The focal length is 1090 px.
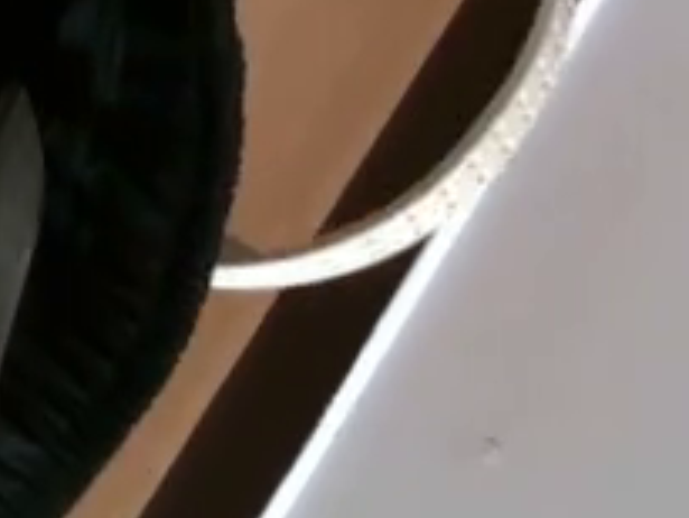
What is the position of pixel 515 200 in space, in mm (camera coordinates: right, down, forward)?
(112, -39, 710)

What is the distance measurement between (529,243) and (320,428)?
0.181m

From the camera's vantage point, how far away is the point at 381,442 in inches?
27.65

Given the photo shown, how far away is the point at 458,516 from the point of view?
651mm

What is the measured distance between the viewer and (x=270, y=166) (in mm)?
735

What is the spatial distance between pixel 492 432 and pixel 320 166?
227 millimetres

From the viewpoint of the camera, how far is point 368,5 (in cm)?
74.9

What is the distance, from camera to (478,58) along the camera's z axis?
768 mm

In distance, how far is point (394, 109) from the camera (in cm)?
79.4

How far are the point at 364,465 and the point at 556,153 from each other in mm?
234

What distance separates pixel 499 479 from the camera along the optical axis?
2.115 ft

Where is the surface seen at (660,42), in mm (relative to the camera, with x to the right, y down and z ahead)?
(204, -140, 697)

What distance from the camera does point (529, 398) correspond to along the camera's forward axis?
2.148 feet

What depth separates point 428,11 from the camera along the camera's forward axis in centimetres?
78.6

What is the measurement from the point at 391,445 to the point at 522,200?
0.177m

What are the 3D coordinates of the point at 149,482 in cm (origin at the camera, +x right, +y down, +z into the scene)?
(-13.3, 15.2, 76.8)
